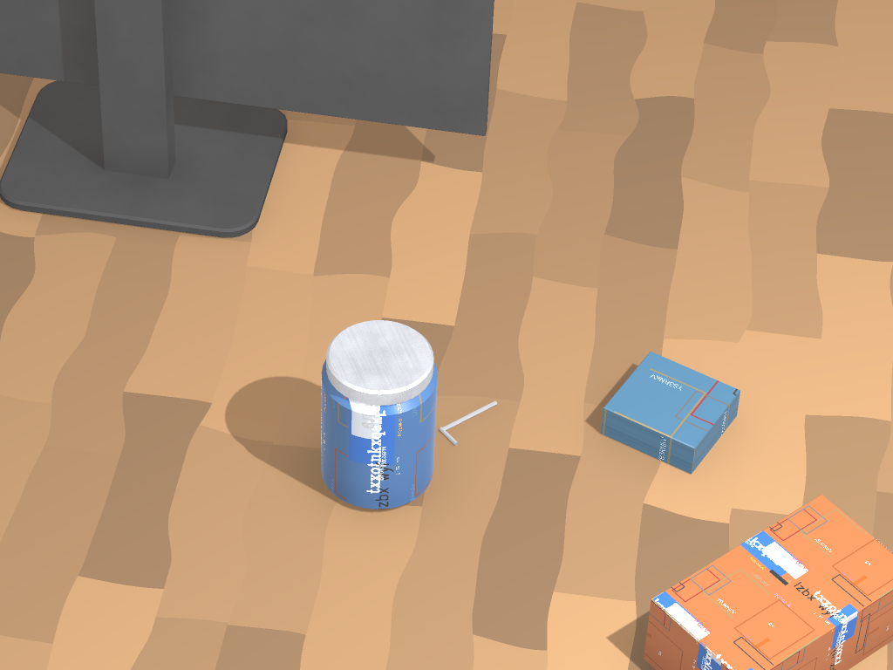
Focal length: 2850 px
distance from the monitor at (220, 96) to the hex key at (463, 420) is roughly 0.36 m
distance from the box at (670, 412) to the jar at (378, 414) is roughly 0.25 m
distance from the point at (98, 201) to the point at (68, 431) is roughly 0.26 m
distance from the point at (244, 211) to the point at (872, 222) is roughly 0.53 m
distance from the point at (753, 220) to the point at (43, 209) is roughly 0.59 m
Seen from the camera, the box at (670, 412) lies at a depth of 2.18 m.
